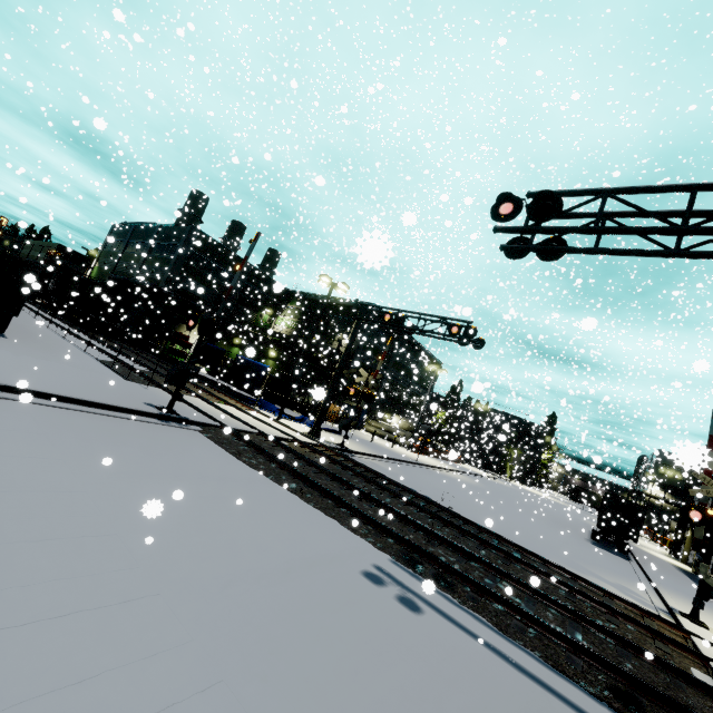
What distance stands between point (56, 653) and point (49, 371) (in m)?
12.3

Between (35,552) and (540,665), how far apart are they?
25.8 ft

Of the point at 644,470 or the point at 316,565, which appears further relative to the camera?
the point at 644,470

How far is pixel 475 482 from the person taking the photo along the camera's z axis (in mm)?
35781

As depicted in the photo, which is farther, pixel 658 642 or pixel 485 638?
pixel 658 642

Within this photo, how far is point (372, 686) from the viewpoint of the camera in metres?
4.20

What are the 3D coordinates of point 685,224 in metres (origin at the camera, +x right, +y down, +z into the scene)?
(5.97, -2.39, 6.46)

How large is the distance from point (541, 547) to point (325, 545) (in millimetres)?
13550

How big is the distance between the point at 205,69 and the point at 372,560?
43.8ft

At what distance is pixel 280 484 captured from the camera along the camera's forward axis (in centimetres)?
1061

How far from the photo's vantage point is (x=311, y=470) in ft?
43.9

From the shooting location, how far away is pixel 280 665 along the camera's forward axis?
13.1 feet

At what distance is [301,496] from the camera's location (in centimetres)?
1020

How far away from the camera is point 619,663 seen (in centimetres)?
719

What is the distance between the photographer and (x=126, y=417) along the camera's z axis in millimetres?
11172

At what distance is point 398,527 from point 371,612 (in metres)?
5.07

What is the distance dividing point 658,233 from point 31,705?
1030 cm

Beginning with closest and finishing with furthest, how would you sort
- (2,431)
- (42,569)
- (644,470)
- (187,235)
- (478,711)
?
(42,569) < (478,711) < (2,431) < (187,235) < (644,470)

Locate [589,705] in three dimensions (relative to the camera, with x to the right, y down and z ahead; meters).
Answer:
(3.62, 5.41, 5.52)

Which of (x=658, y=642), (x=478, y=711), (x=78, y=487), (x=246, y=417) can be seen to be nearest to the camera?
(x=478, y=711)

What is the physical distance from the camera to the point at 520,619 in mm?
7223

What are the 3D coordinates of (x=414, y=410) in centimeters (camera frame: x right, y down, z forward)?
(972, 898, 5922)

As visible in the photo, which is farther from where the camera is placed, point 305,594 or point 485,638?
point 485,638
